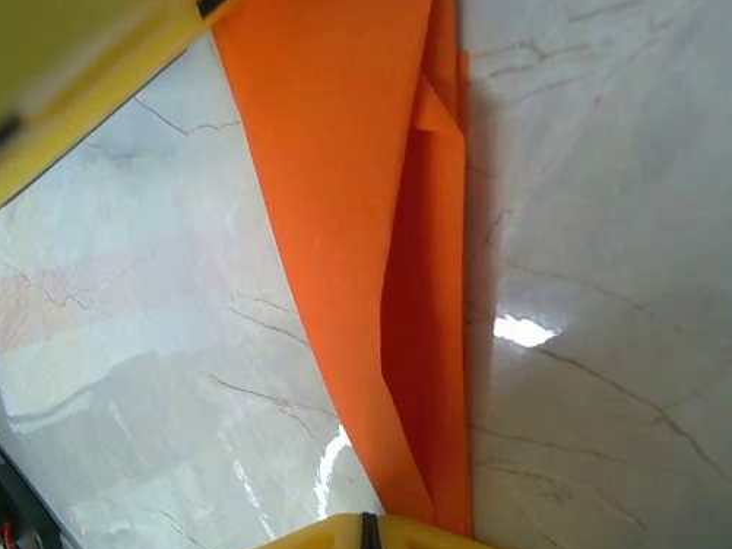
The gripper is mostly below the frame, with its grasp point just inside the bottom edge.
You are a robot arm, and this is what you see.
1. Estimate the gripper-frame move that brings the fingertips to the thin bright orange paper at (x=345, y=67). Round it.
Your fingertips get to the thin bright orange paper if you move the hand 0 centimetres left, 7 centimetres up and 1 centimetre forward.
